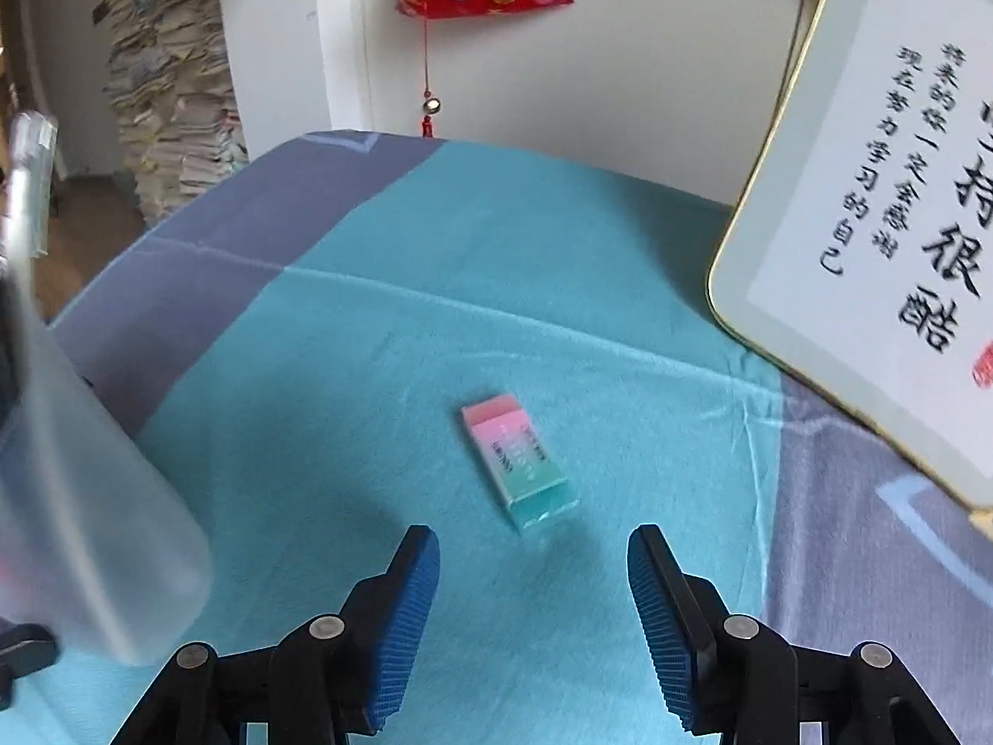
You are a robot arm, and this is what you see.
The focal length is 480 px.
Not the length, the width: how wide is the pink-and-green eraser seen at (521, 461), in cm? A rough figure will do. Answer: Best guess: 2 cm.
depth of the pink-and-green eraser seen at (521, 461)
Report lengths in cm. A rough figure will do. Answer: That's 15 cm.
